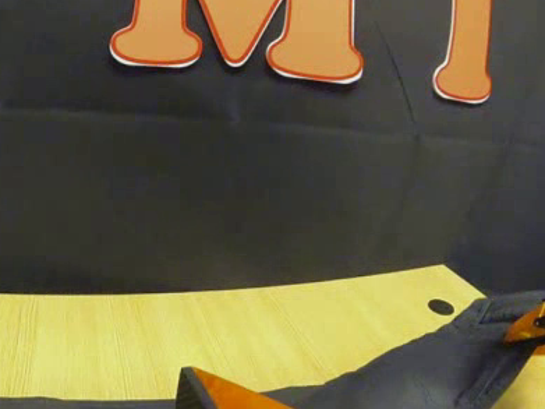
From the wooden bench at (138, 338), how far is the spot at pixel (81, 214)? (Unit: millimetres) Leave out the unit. 226
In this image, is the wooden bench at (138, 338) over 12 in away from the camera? Yep.
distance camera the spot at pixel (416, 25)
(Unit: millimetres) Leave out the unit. 630
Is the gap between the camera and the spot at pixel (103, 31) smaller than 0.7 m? Yep.
